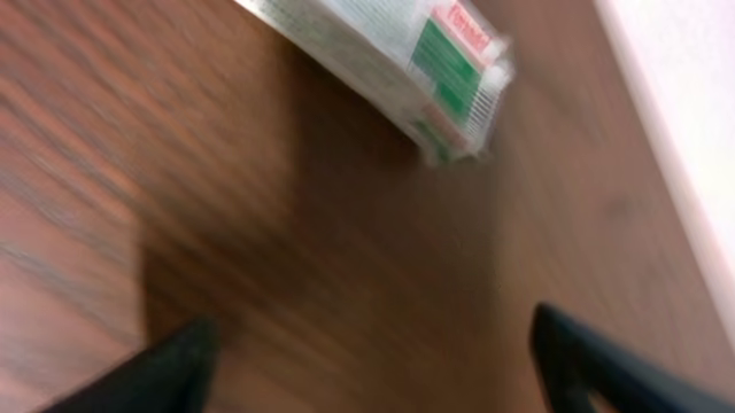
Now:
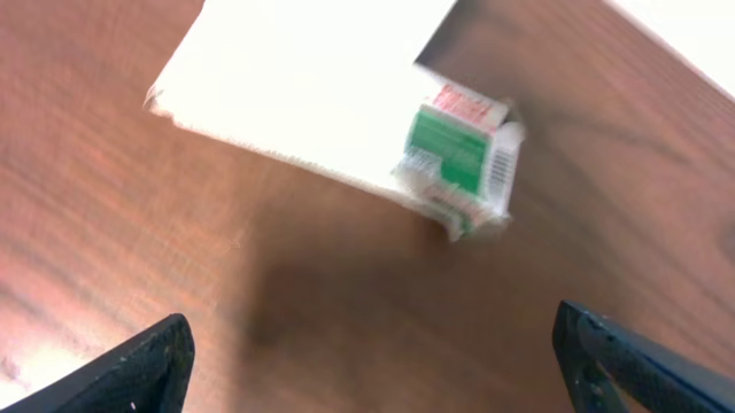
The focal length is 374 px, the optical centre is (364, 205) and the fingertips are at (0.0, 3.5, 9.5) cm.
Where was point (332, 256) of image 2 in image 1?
[306, 159]
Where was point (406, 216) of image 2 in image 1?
[387, 131]
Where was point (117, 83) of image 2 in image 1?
out of view
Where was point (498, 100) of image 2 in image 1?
[499, 34]
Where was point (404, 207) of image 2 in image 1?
[390, 120]
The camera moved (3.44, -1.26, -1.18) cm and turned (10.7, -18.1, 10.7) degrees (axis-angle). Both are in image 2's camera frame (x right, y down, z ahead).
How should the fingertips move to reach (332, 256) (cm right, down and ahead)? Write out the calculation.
Match in image 1: (306, 159)
Lens distortion: small
Corrected for the turn = (306, 159) rotated by (-10.7, 18.1, -10.7) degrees = (424, 230)
Shift in x = 424 − 332 = 92 px
Pixels from centre = 424 − 364 = 60 px
Depth = (focal length × move right − pixels from centre × move ahead) ÷ shift = (374 × 3.44 − 60 × (-1.18)) ÷ 92 = (1286.56 − (-70.8)) ÷ 92 = 1357.36 ÷ 92 = 14.8 cm
Right of the camera = (x − centre x) × depth ÷ focal length = (332 − 364) × 14.8 ÷ 374 = -1.3 cm
Down from the camera = (y − centre y) × depth ÷ focal length = (256 − 205) × 14.8 ÷ 374 = 2.0 cm
From the fingertips = (right, down, depth) − fingertips = (-1.3, 2.0, 14.8) − (0.0, 3.5, 9.5) = (-1.3, -1.5, 5.3) cm
Between the fingers? no
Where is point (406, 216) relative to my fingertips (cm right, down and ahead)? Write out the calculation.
Match in image 1: (387, 131)
Lens distortion: small
Corrected for the turn = (387, 131) rotated by (-10.7, 18.1, -10.7) degrees = (501, 185)
Shift in x = 501 − 406 = 95 px
Pixels from centre = 501 − 364 = 137 px
Depth = (focal length × move right − pixels from centre × move ahead) ÷ shift = (374 × 3.44 − 137 × (-1.18)) ÷ 95 = (1286.56 − (-161.66)) ÷ 95 = 1448.22 ÷ 95 = 15.2 cm
Right of the camera = (x − centre x) × depth ÷ focal length = (406 − 364) × 15.2 ÷ 374 = 1.7 cm
Down from the camera = (y − centre y) × depth ÷ focal length = (216 − 205) × 15.2 ÷ 374 = 0.4 cm
From the fingertips = (right, down, depth) − fingertips = (1.7, 0.4, 15.2) − (0.0, 3.5, 9.5) = (1.7, -3.1, 5.7) cm
Between the fingers? no
